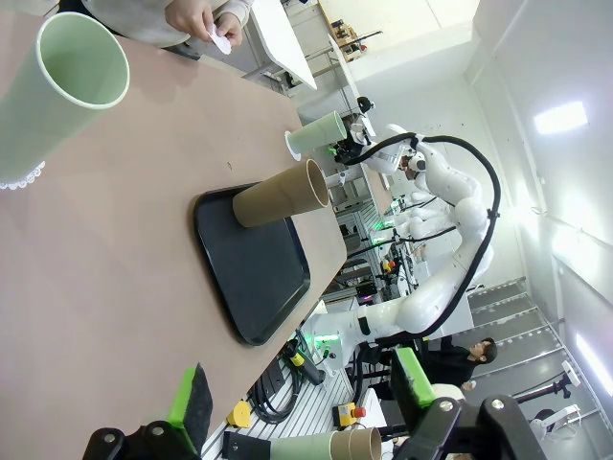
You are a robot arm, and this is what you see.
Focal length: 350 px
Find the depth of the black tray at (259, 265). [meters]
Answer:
About 0.641m.
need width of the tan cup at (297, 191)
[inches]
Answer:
Close to 2.7in.
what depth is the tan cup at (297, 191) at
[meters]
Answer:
Depth: 0.549m.
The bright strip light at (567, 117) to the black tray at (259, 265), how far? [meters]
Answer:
About 3.267m.
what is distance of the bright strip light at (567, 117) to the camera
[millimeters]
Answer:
Around 2381mm.
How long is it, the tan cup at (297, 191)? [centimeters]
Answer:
Best guess, 16.9cm.
